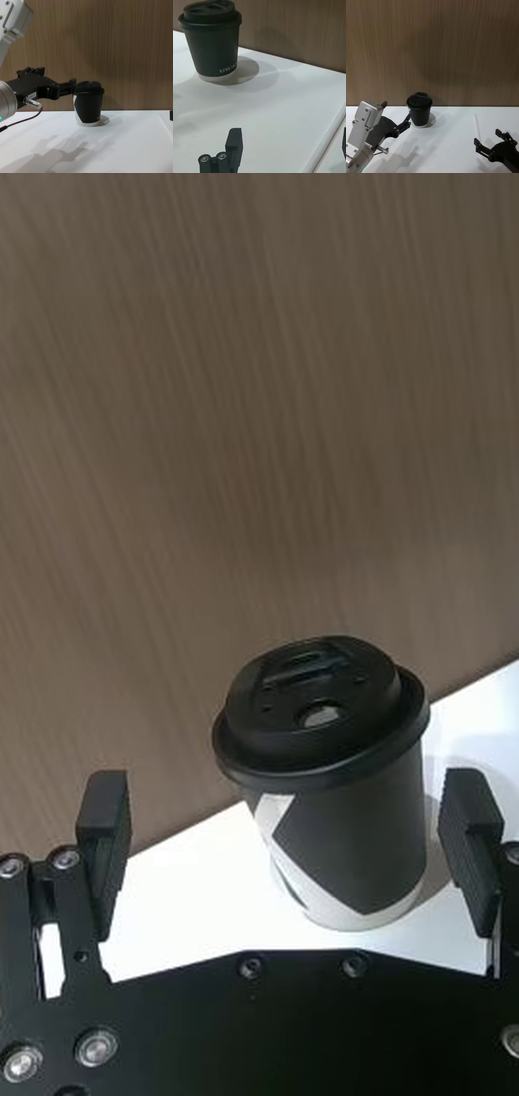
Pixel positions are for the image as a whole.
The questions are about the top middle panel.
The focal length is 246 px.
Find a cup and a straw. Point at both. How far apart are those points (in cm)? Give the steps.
Cup: pixel (213, 42), depth: about 33.2 cm
Straw: pixel (331, 130), depth: about 30.2 cm
Difference in the image plane: about 19.1 cm
Depth difference = 33.2 - 30.2 = 3.0 cm
Distance = sqrt(difference in the image plane^2 + depth difference^2) = sqrt(19.1^2 + 3.0^2) = 19.3 cm
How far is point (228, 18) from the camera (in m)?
0.330
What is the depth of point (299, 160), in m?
0.264
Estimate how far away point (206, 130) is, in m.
0.294
